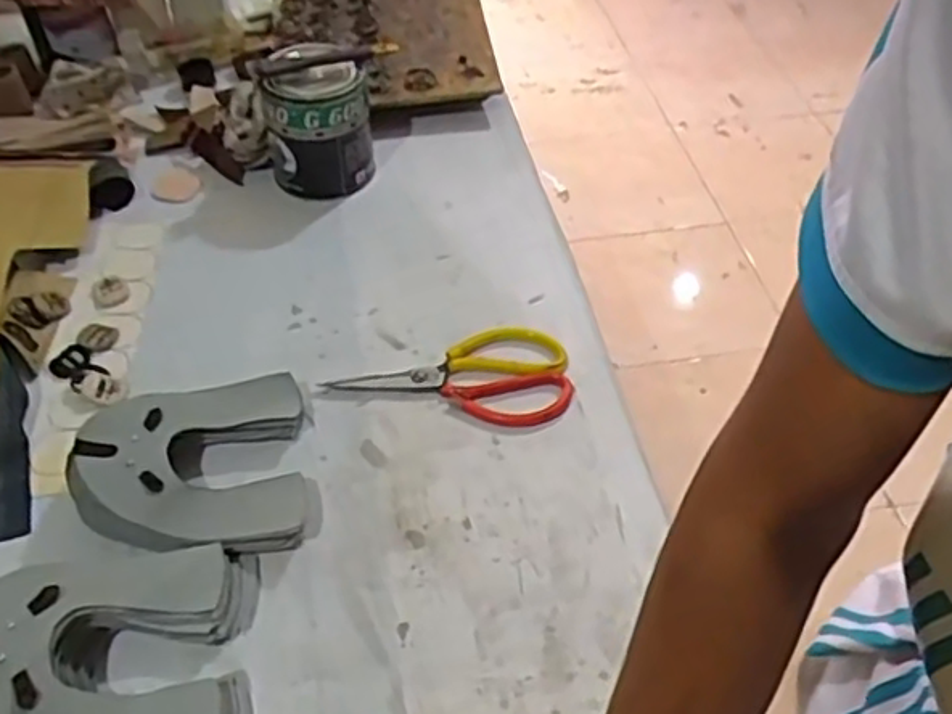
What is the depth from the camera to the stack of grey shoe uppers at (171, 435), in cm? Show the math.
Opposite edges: (65, 476), (303, 478)
Actual size across the line of sight ≈ 18.3 cm
Size in pixels = sqrt((303 - 65)^2 + (478 - 476)^2) = 238 px
Focal length ≈ 890 px
Depth = focal length * actual size / size in pixels = 890 * 18.3 / 238 = 68.4 cm
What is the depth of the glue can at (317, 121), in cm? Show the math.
Opposite edges: (318, 42), (318, 200)
Actual size across the line of sight ≈ 16.6 cm
Size in pixels = 200 - 42 = 158 px
Depth = focal length * actual size / size in pixels = 890 * 16.6 / 158 = 93.5 cm
